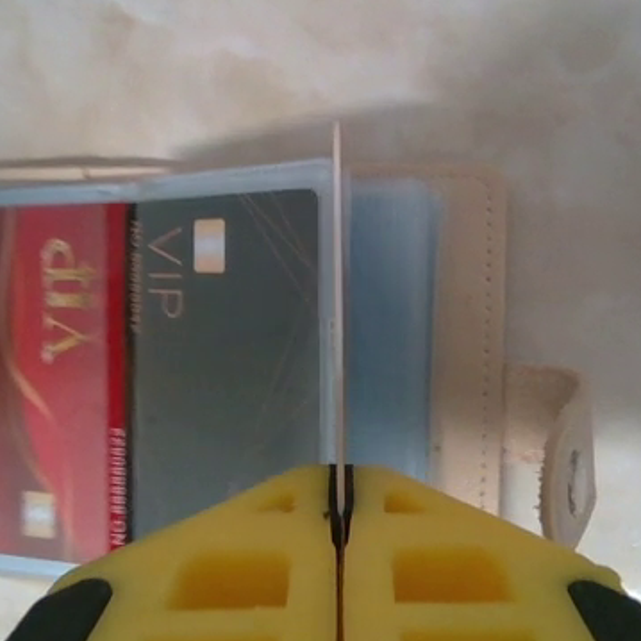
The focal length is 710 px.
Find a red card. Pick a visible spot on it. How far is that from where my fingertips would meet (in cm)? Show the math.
Where the fingertips would meet: pixel (344, 505), depth ≈ 9.3 cm
Red card: pixel (40, 268), depth ≈ 17.0 cm
Ahead = object depth - fingertip depth = 17.0 - 9.3 = 7.7 cm
Right of the fingertips ≈ -7.3 cm
Down from the fingertips ≈ -2.8 cm
Distance = √(ahead² + right² + down²) = √(7.7² + (-7.3)² + (-2.8)²) = 11.0 cm
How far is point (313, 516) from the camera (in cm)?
7.6
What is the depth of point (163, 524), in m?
0.161
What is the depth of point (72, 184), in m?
0.178
